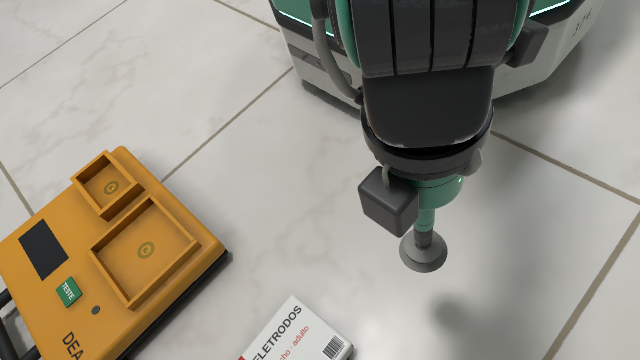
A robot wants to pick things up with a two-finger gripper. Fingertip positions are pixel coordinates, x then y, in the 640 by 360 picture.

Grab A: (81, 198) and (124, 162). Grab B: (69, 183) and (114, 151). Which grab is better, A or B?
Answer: A

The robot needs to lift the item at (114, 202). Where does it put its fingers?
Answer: [[85, 205], [131, 166]]

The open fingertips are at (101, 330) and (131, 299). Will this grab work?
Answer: No

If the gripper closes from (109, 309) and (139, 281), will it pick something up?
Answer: Yes

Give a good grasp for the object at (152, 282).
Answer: [[99, 283], [120, 267]]

